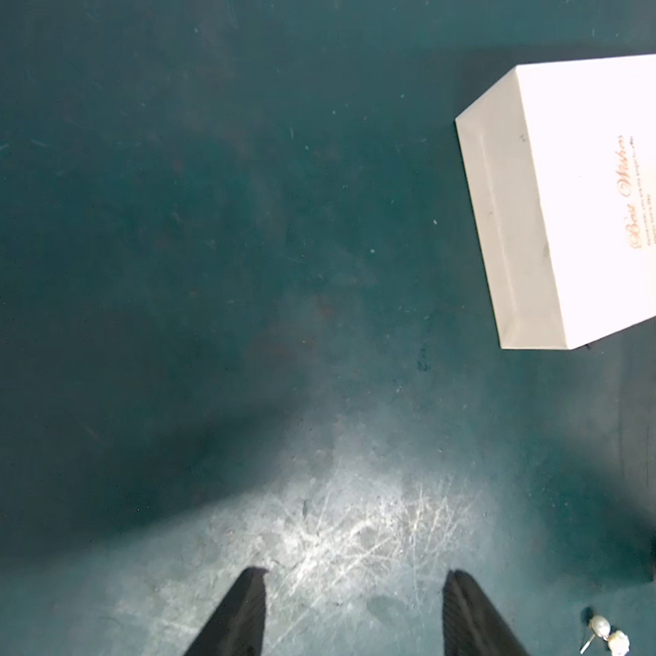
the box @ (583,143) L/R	right
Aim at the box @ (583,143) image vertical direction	up
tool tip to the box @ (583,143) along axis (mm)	102
